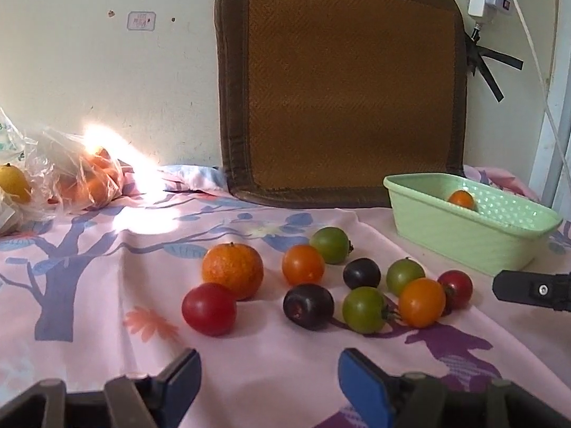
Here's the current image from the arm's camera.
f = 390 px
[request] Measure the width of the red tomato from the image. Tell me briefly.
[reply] 3.0 centimeters, roughly.
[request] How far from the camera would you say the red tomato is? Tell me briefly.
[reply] Looks like 20.7 centimeters.
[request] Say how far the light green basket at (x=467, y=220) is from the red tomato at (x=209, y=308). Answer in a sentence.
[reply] The distance is about 23.1 centimeters.
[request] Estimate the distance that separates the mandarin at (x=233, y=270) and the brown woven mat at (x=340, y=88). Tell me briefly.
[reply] Roughly 36.3 centimeters.
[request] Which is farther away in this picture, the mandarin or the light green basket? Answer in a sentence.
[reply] The light green basket is further.
